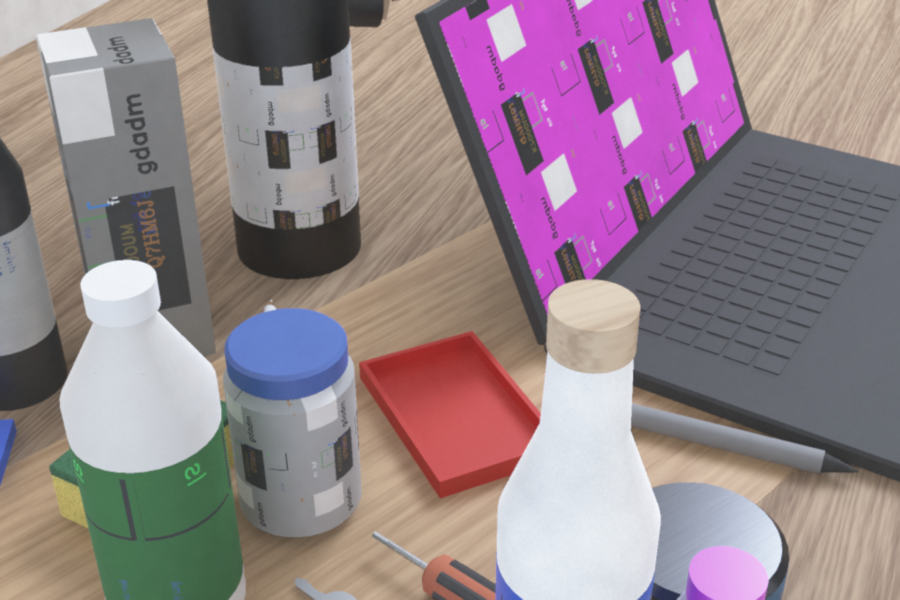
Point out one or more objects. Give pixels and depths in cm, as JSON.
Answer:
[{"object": "bottle", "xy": [150, 448], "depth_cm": 50.8}, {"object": "tray", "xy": [453, 411], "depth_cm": 71.4}]

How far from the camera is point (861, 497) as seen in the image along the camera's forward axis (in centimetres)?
65.8

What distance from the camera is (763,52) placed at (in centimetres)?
115.8

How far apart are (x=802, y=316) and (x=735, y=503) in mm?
210

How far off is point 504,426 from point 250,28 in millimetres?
283

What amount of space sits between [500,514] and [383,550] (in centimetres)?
19.1

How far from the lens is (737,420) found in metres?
0.705

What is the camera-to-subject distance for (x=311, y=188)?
0.802 meters

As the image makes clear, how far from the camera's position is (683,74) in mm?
914

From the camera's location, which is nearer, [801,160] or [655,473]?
[655,473]

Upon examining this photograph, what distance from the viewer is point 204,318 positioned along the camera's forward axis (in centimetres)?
75.0

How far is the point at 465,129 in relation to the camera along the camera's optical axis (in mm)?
710

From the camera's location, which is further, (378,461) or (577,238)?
(577,238)

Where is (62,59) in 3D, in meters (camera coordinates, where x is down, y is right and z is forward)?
(-0.128, -0.207, 0.655)

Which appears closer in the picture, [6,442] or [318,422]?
[318,422]

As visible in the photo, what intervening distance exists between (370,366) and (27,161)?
408 millimetres

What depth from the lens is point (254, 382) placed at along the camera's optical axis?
0.577 meters

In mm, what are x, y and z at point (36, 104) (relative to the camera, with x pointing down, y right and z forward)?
(-171, -362, 1071)
